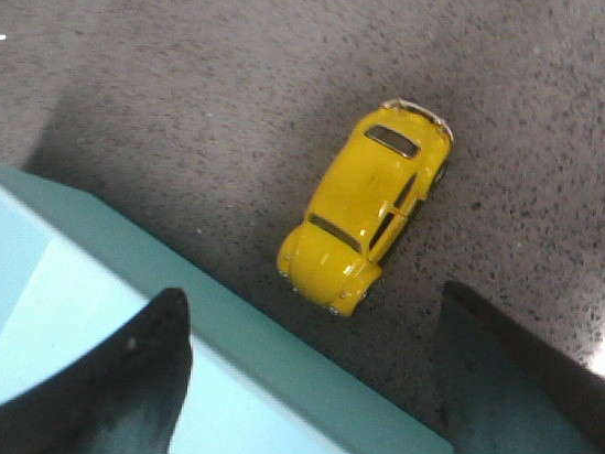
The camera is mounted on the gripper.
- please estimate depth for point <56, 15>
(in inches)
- around 13.9 in
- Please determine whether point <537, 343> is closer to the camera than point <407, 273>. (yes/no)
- yes
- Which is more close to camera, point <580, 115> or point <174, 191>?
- point <580, 115>
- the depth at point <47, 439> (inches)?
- around 2.4 in
